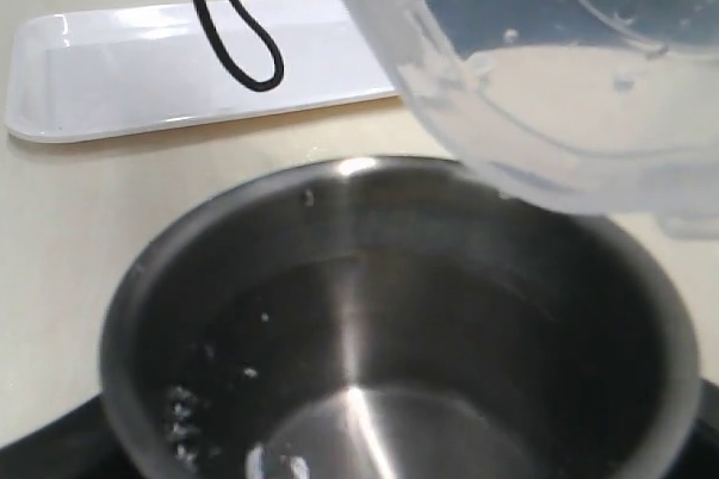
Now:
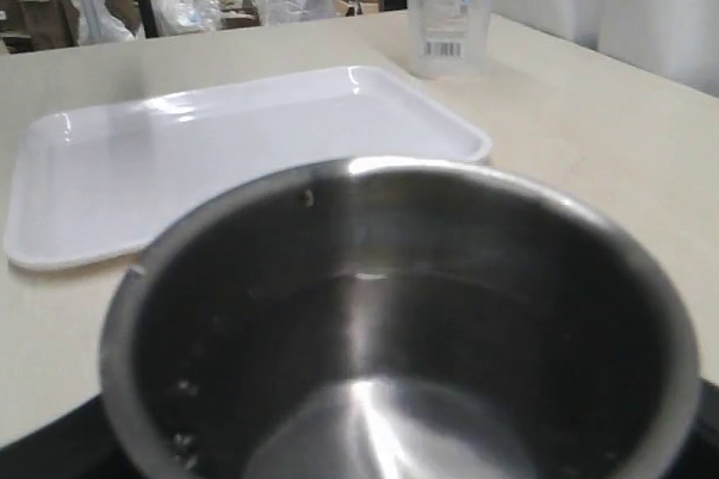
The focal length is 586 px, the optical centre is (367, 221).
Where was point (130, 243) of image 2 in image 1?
[132, 125]
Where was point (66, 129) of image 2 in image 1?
[63, 31]
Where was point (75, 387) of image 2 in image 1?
[79, 242]
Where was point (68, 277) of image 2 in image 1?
[69, 152]
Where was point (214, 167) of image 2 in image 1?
[213, 72]
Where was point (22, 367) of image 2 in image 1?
[25, 223]
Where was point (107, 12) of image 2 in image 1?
out of view
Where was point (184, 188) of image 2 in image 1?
[184, 88]
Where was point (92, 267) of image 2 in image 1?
[93, 146]
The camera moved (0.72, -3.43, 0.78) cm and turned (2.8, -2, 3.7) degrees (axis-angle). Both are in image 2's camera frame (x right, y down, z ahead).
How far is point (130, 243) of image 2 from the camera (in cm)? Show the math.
Match in image 1: (132, 125)
Lens distortion: small
With the camera's turn undone = (132, 125) rotated by (-2.8, 2, -3.7) degrees = (152, 170)
Disparity in y = 170 − 243 = -73 px
Pixels from centre = 170 − 221 = -51 px
Depth = (focal length × move down − pixels from centre × move ahead) / disparity = (586 × (-3.43) − (-51) × 0.78) / (-73) = (-2009.98 − (-39.78)) / (-73) = -1970.2 / (-73) = 27.0 cm
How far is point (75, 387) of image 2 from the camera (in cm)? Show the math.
Match in image 1: (79, 242)
Lens distortion: small
With the camera's turn undone = (79, 242) rotated by (-2.8, 2, -3.7) degrees = (106, 288)
Disparity in y = 288 − 387 = -99 px
Pixels from centre = 288 − 221 = 67 px
Depth = (focal length × move down − pixels from centre × move ahead) / disparity = (586 × (-3.43) − 67 × 0.78) / (-99) = (-2009.98 − 52.26) / (-99) = -2062.24 / (-99) = 20.8 cm
